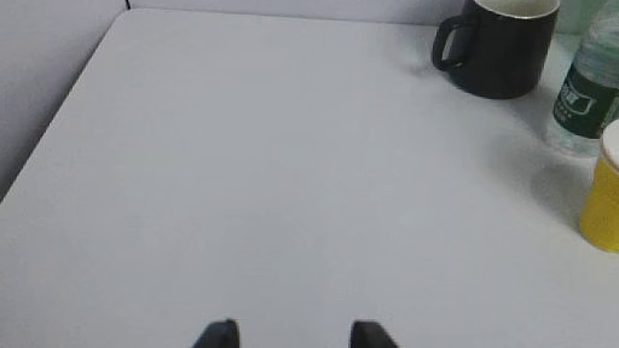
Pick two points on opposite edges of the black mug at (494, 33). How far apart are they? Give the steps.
True span ~ 9.7 cm
Opposite edges: (447, 19), (546, 49)
Span in the image = sqrt((546 - 447)**2 + (49 - 19)**2) = 103 px
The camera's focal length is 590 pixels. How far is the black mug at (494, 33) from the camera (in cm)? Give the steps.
Depth = focal length * true span / span in the image = 590 * 9.7 / 103 = 55.6 cm
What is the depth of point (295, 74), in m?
0.605
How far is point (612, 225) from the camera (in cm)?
43.3
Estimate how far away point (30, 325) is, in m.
0.398
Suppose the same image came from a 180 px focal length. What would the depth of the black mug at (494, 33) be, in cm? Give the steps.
Depth = focal length * true span / span in the image = 180 * 9.7 / 103 = 17.0 cm
